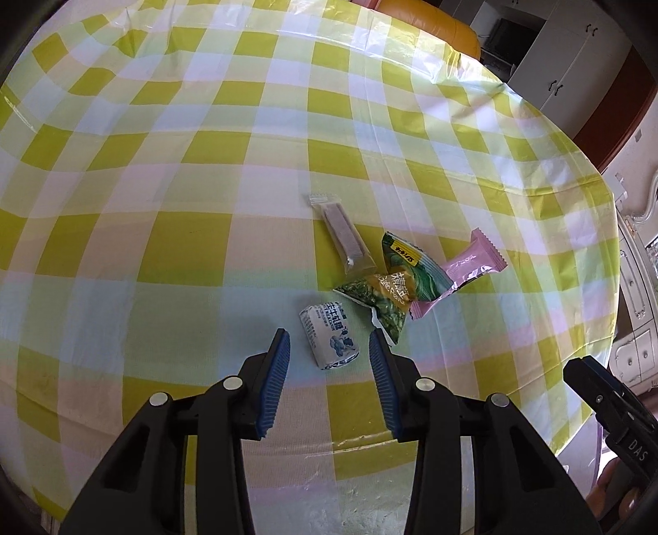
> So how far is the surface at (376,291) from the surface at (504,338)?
Around 14.4 centimetres, point to point.
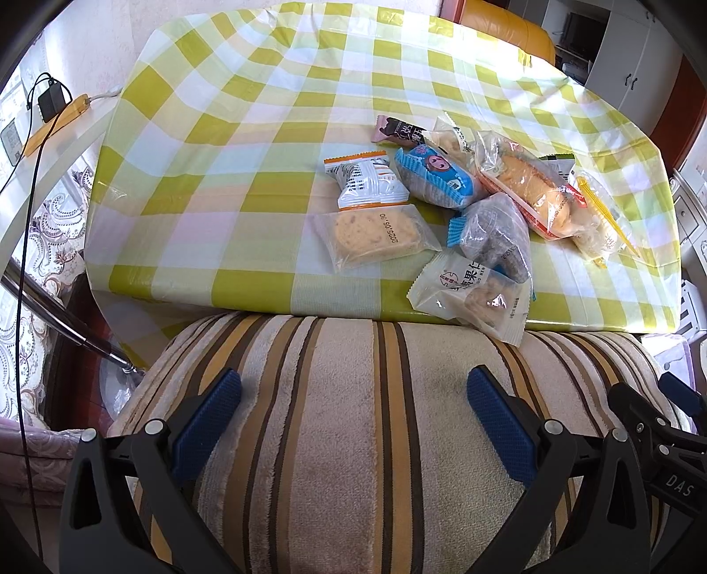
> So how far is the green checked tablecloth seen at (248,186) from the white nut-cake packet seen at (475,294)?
Around 20.7 centimetres, point to point.
